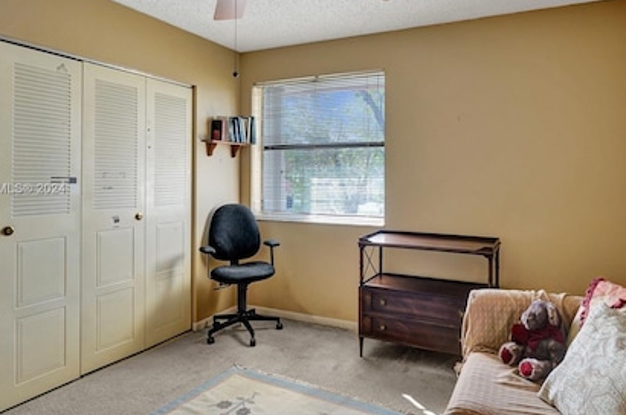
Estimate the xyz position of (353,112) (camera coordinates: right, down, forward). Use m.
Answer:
(0.37, -0.83, 3.56)

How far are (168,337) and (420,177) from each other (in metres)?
2.42

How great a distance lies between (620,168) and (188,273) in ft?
11.2

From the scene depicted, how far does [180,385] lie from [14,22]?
235 centimetres

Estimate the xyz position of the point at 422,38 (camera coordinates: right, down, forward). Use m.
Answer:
(0.88, -1.34, 3.16)

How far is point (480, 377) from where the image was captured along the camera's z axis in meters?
1.79

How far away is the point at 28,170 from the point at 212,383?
1.70m

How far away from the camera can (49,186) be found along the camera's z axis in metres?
2.75

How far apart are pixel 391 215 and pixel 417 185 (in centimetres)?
33

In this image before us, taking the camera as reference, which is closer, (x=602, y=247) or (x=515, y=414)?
(x=515, y=414)

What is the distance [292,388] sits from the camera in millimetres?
2664

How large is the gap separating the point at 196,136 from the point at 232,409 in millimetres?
2219

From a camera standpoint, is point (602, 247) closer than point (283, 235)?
Yes

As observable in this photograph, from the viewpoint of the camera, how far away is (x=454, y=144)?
308 centimetres

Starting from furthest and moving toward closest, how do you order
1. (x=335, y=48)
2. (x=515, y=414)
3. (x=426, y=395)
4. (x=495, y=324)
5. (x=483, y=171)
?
1. (x=335, y=48)
2. (x=483, y=171)
3. (x=426, y=395)
4. (x=495, y=324)
5. (x=515, y=414)

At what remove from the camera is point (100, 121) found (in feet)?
9.82

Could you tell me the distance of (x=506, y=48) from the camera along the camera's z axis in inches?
112

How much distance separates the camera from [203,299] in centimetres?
388

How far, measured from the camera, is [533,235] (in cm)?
283

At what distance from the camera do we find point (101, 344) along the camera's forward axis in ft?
10.1

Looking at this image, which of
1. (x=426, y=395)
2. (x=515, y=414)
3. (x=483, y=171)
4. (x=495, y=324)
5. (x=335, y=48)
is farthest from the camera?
(x=335, y=48)

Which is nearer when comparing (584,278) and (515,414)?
(515,414)

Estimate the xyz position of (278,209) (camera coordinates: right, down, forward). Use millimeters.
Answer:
(-302, 14, 4053)
